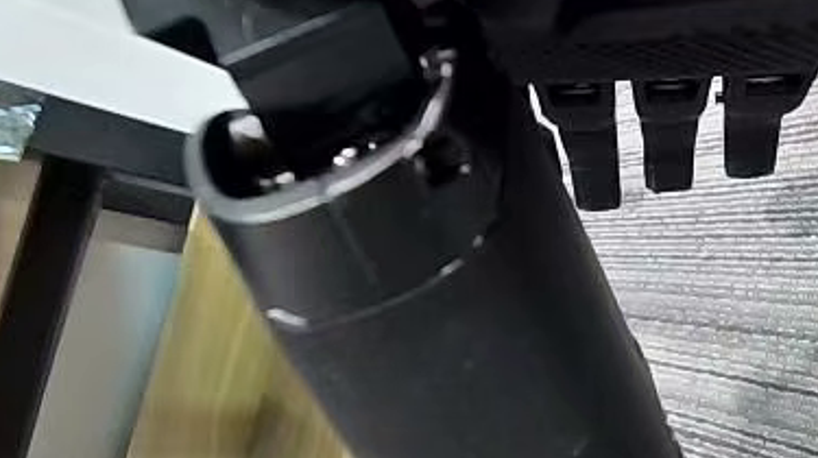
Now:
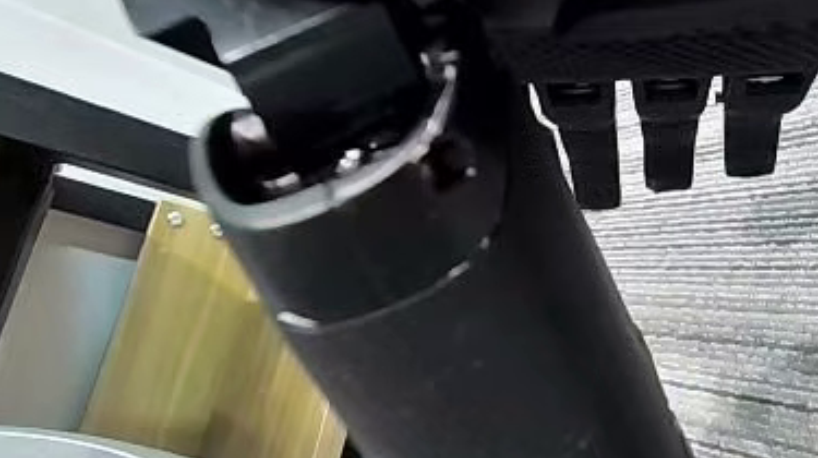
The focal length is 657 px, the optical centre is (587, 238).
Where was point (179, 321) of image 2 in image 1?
[226, 313]
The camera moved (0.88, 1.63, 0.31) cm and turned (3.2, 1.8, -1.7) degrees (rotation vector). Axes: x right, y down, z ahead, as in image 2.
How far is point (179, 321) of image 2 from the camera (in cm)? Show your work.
In image 1: (226, 313)
Lens distortion: small
With the camera's turn undone = (226, 313) rotated by (-3.2, -1.8, 1.7) degrees = (193, 341)
Parallax in y = 341 - 321 = 20 px
Pixels from centre = 341 - 238 = 103 px
Depth = (focal length * move down - pixels from centre * move ahead) / parallax = (657 * 1.63 - 103 * 0.31) / 20 = (1070.91 - 31.93) / 20 = 1038.98 / 20 = 51.9 cm
